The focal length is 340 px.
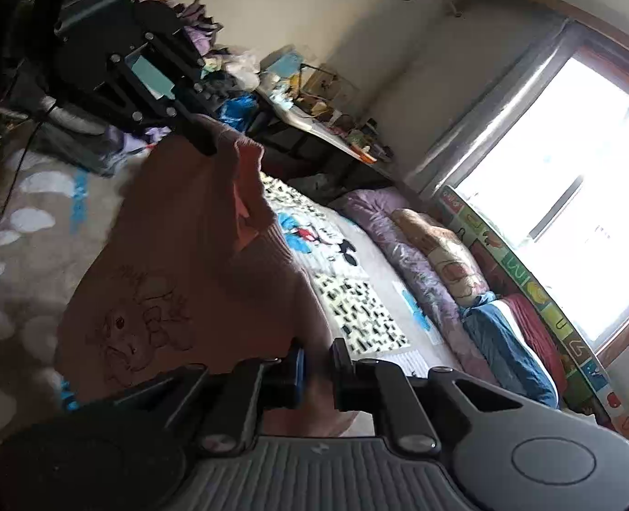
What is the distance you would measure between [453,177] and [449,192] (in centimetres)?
10.9

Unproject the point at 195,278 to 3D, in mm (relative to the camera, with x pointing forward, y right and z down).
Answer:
(172, -64, 12)

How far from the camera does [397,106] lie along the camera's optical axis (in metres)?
2.040

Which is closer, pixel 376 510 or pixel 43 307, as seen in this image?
pixel 376 510

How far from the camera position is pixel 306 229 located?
1.066 m

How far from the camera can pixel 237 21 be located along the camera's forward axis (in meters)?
1.489

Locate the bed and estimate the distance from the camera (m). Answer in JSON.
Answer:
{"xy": [358, 286], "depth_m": 1.006}

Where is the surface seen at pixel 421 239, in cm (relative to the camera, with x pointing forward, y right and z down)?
(144.2, 47.4, -7.2)

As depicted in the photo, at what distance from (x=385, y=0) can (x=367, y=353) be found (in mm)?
2139

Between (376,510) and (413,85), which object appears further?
(413,85)

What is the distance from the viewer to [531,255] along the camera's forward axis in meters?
1.475

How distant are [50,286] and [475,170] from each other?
194.8 centimetres

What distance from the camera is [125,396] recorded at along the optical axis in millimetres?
64

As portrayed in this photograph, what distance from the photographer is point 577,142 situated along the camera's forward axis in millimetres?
1341

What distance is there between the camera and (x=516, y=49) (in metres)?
1.452

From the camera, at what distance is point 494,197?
64.90 inches

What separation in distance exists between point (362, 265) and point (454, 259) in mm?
466

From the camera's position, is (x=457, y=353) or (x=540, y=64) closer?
(x=457, y=353)

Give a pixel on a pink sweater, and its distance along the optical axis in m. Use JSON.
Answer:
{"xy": [195, 273], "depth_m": 0.173}
